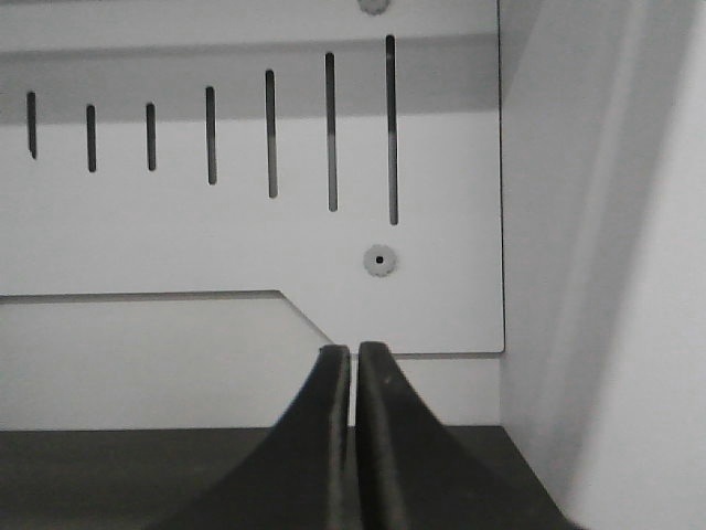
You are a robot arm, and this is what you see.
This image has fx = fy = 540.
Q1. Estimate the camera's range to pixel column 654, row 170. (Unit: centimetres) Round it. Return JSON.
A1. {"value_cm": 43}

Q2. what is distance between pixel column 654, row 170 and pixel column 73, row 190
(Unit: centimetres) Round it. Return JSON.
A2. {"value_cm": 85}

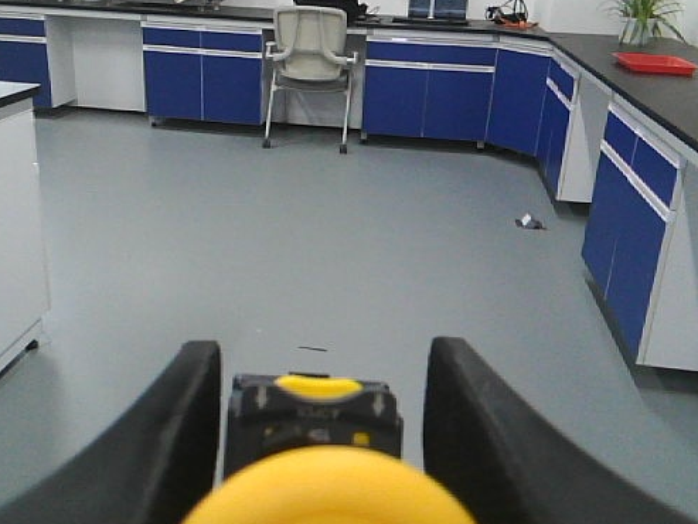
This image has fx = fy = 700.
Q3. Estimate the camera's range to pixel column 622, row 193. (Unit: centimetres) Round it. Return JSON.
A3. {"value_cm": 227}

Q4. what is distance between pixel column 576, row 145 and pixel column 71, row 364
(Unit: centimetres) Round it. Return JSON.
A4. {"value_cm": 241}

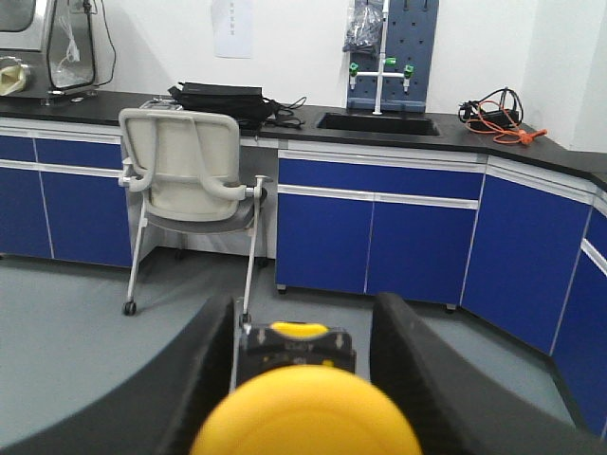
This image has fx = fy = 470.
Q5. Estimate the camera's range to pixel column 340, row 250. (Unit: centimetres) Round it. Return JSON.
A5. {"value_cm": 201}

Q6. what is distance between pixel column 340, row 250 and pixel column 402, row 65
(Unit: centimetres) Round it. Return JSON.
A6. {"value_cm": 104}

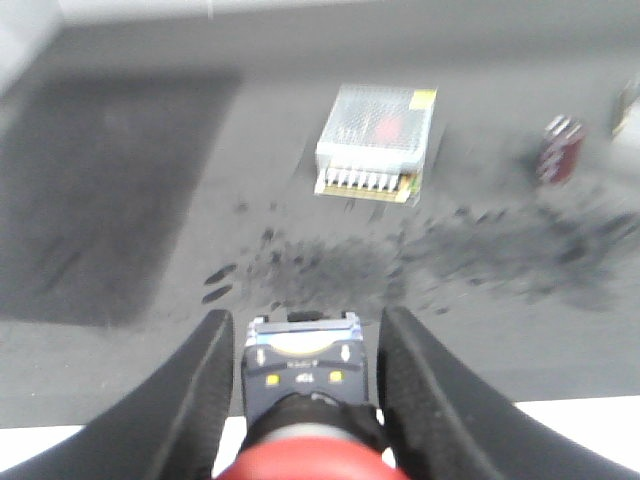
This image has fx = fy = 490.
Q7. Estimate the camera's range to pixel column 522, row 51. (Unit: centimetres) Round it. Return JSON.
A7. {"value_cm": 67}

Q8. what is distance between pixel column 131, row 73 and pixel column 400, row 140
(Unit: centimetres) Round it. Return JSON.
A8. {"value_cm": 45}

